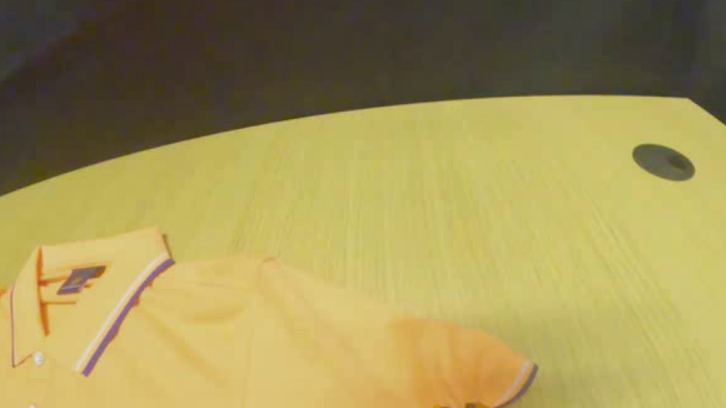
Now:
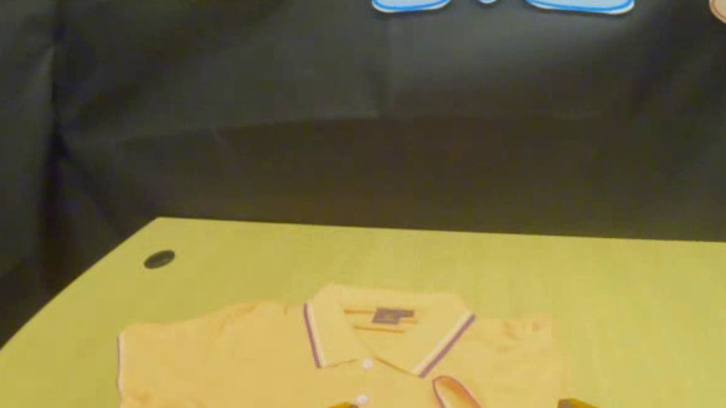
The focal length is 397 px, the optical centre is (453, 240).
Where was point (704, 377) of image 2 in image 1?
[574, 363]
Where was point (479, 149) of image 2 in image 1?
[200, 16]
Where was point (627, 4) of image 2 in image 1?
out of view
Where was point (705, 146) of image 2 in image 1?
out of view
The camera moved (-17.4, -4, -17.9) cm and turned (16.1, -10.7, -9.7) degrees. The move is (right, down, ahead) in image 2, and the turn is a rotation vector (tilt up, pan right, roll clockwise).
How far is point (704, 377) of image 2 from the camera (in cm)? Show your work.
Same point in image 1: (574, 363)
Lens distortion: too large to triangulate
Estimated depth ≈ 29.9 cm
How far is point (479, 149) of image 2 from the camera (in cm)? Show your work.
Same point in image 1: (200, 16)
Lens distortion: too large to triangulate
Estimated depth ≈ 52.1 cm
